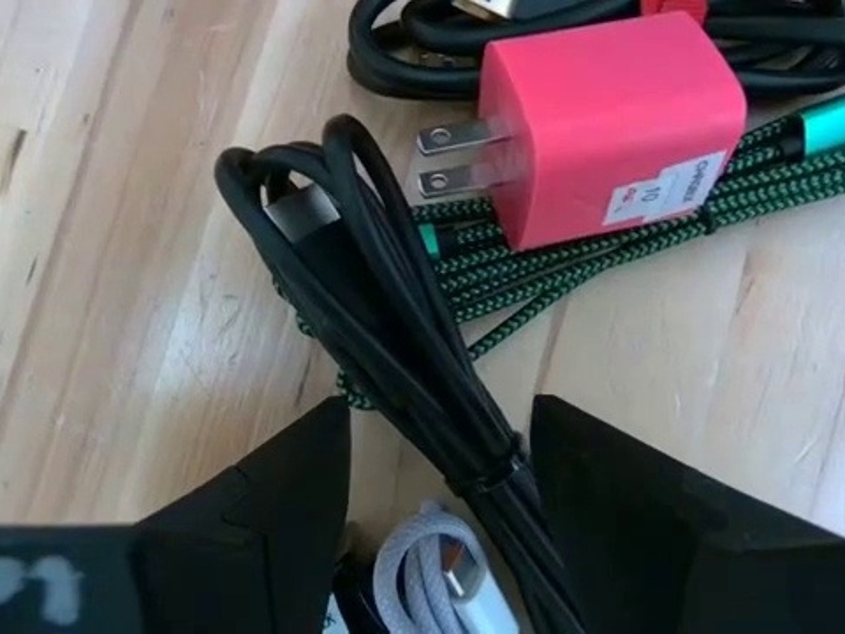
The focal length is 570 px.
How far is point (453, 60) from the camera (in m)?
0.137
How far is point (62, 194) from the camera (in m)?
0.137
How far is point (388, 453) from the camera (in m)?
0.136
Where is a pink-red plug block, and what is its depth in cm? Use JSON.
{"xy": [611, 124], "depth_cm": 9.6}
